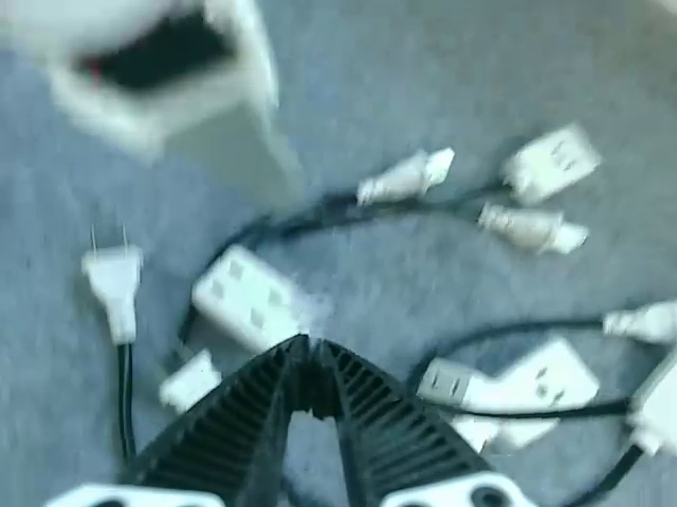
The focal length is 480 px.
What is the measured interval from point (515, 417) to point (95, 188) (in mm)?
217

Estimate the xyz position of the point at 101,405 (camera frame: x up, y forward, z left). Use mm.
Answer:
(-61, 194, 101)

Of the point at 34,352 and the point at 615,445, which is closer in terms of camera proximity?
the point at 34,352

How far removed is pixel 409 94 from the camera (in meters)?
0.285

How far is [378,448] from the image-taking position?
0.288 feet

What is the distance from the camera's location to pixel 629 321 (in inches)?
9.55

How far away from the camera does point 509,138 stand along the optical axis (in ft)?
0.938

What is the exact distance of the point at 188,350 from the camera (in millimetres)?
208

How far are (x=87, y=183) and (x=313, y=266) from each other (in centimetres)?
11.4

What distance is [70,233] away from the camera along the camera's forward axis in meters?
0.218

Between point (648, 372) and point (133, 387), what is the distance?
246 millimetres

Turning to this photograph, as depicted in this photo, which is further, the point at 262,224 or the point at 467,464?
the point at 262,224

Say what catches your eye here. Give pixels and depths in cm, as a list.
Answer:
- socket (250,300): 20.2 cm
- plug (111,279): 20.4 cm

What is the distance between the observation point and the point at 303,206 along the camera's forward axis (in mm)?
243

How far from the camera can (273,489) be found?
0.096 metres

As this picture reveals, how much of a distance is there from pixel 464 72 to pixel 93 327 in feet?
0.826

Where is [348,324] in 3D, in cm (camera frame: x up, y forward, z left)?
(-3.3, 22.5, 0.1)

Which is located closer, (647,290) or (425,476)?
(425,476)
